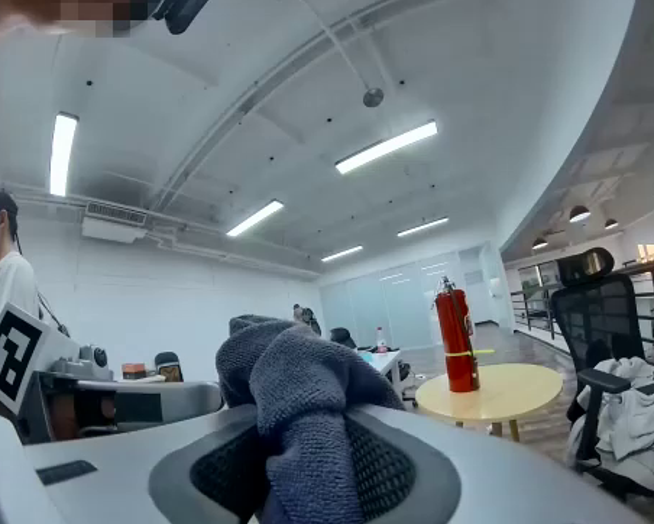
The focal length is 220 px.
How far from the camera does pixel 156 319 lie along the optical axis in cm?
310.7

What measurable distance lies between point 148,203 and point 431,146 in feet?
16.312

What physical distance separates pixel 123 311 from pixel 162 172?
231.0 centimetres

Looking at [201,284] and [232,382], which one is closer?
[232,382]

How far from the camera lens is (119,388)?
0.285 ft

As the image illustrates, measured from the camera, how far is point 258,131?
2758 mm

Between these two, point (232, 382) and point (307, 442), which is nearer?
point (307, 442)

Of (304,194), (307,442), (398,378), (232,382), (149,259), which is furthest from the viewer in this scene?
(304,194)

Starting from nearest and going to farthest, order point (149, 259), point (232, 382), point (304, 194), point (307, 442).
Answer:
point (307, 442), point (232, 382), point (149, 259), point (304, 194)

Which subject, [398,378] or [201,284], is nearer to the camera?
[398,378]

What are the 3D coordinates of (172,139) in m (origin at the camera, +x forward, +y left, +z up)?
(2.204, 1.838, 1.579)

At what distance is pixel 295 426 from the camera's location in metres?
0.065

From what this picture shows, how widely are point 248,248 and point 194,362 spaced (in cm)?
272.8

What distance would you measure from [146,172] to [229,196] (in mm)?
1577

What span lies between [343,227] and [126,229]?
16.579 feet

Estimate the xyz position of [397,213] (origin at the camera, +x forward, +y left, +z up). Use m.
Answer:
(5.663, -1.827, 1.283)

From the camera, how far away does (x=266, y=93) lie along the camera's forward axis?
2052 mm

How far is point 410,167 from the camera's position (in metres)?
4.188

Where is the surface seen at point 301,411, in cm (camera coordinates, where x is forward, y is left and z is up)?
(6.7, 0.8, -5.3)

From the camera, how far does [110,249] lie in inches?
107.86

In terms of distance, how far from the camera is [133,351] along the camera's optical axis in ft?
8.520

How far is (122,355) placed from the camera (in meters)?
2.412

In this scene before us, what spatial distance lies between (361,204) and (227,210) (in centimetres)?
305.8
